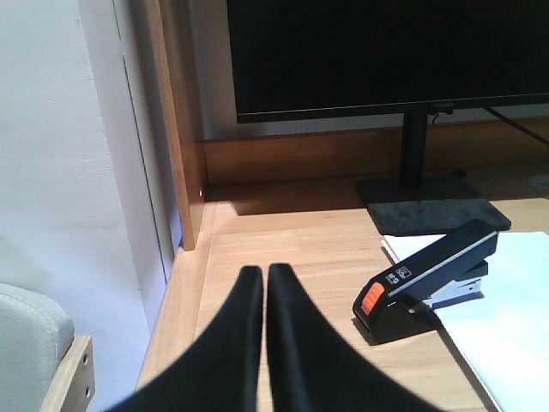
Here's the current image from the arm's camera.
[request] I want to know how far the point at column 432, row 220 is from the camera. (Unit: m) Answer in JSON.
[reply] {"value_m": 0.589}
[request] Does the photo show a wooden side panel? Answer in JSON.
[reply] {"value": true}
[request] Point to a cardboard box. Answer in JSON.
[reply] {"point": null}
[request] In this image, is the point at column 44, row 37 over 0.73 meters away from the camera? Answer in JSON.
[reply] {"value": false}
